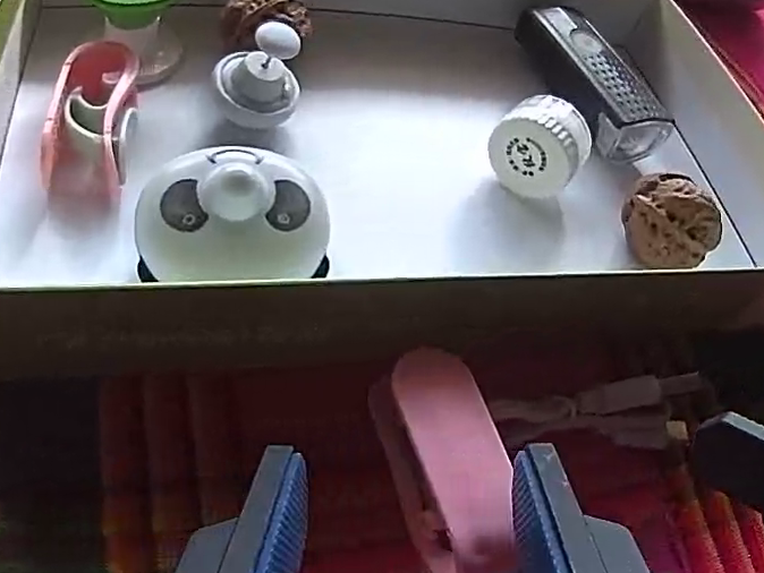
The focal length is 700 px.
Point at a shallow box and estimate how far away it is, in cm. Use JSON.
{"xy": [362, 310], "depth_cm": 13.7}
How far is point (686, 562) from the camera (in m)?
0.151
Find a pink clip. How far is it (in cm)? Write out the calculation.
Pixel: (451, 468)
Endpoints: (393, 485), (506, 451)
Apparent size = √((506 - 393)² + (485 - 451)²) = 118 px
True size ≈ 2.3 cm
Depth = focal length × true size / apparent size = 700 × 2.3 / 118 = 13.6 cm
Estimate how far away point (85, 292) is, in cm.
11.3
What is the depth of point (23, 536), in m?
0.117
